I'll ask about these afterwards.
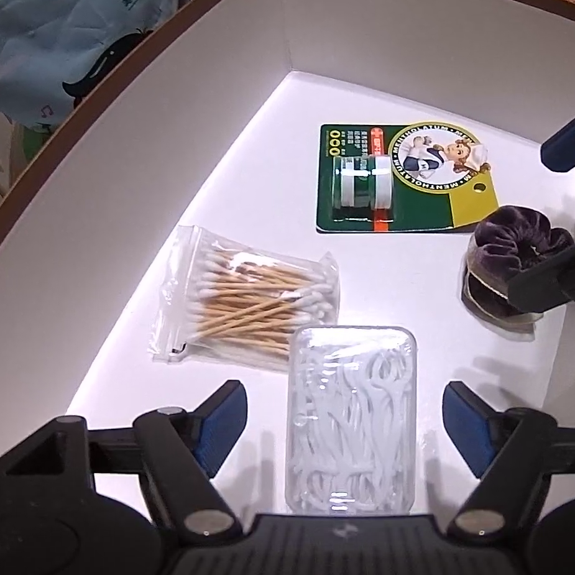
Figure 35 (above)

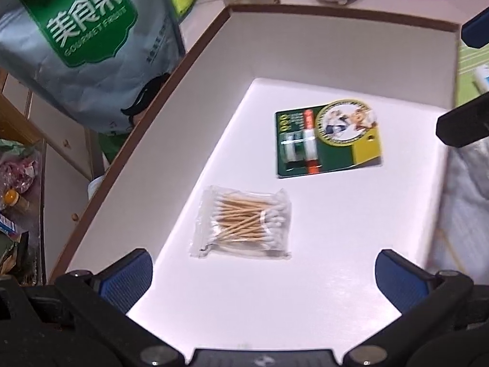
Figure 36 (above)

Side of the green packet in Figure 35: right.
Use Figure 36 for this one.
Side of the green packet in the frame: right.
